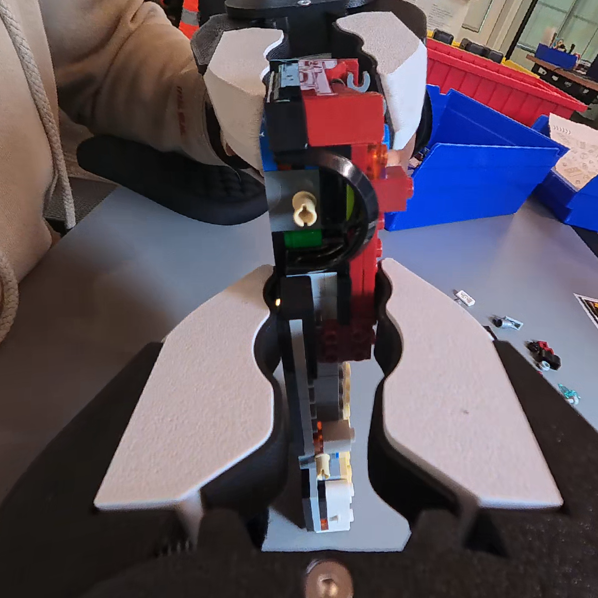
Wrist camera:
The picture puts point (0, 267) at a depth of 22.0 centimeters.
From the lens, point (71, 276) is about 27.5 centimeters away.
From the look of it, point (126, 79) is 34.4 centimeters from the camera.
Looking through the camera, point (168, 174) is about 36.6 centimeters away.
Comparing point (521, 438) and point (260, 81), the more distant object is point (260, 81).
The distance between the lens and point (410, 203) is 40.1 centimeters.
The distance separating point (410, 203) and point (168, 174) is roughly 22.5 centimeters.
